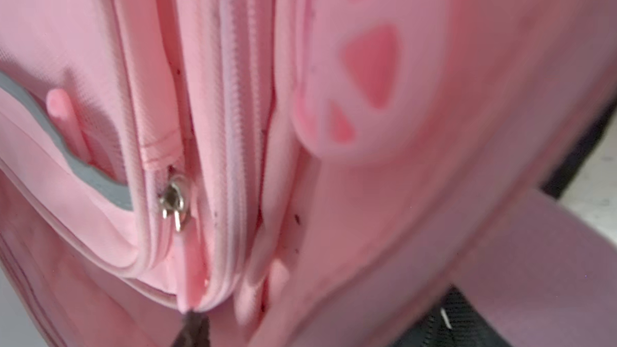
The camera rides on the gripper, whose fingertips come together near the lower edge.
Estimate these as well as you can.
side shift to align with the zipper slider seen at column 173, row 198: 37 mm left.
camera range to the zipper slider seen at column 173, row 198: 113 mm.
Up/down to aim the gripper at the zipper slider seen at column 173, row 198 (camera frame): Up.
